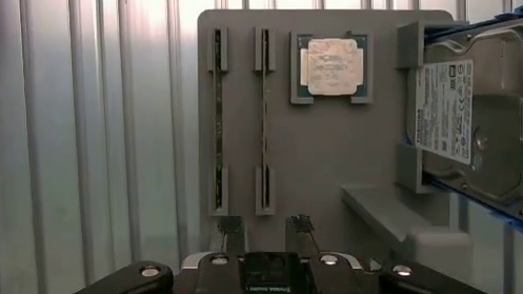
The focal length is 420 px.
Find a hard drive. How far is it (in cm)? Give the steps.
Location: (493, 124)
Edge pixels: (495, 20), (495, 208)
Size in the image = 208 − 20 = 188 px
Physical size ≈ 10.3 cm
Depth = focal length × physical size ÷ size in the image = 420 × 10.3 ÷ 188 = 23.0 cm
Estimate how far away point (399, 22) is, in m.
0.335
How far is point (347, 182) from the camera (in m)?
0.338
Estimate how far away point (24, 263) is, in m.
0.342
